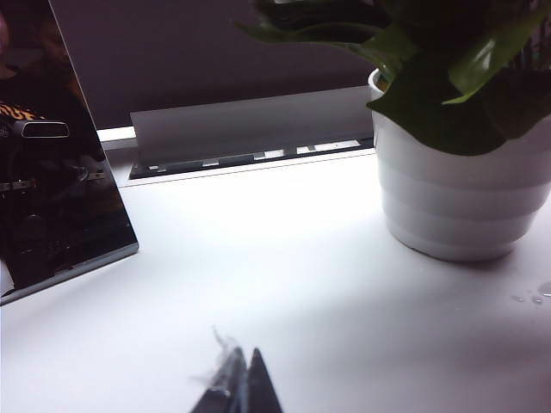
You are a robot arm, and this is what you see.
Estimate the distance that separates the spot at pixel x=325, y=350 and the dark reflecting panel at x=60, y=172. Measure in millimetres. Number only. 246
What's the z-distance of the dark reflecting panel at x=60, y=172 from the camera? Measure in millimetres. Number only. 315
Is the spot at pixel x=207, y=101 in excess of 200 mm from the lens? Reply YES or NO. YES
